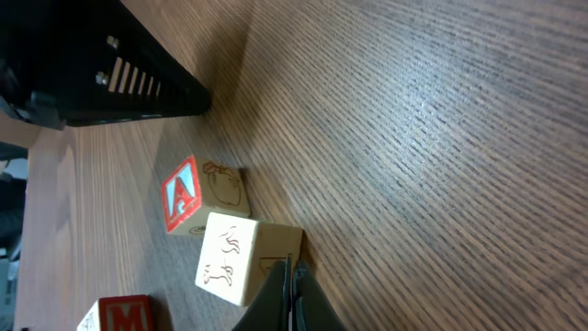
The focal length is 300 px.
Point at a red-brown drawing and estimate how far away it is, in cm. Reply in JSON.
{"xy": [223, 180], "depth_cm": 14.9}
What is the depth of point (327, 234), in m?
0.121
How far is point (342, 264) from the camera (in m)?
0.114
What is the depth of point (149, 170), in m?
0.233
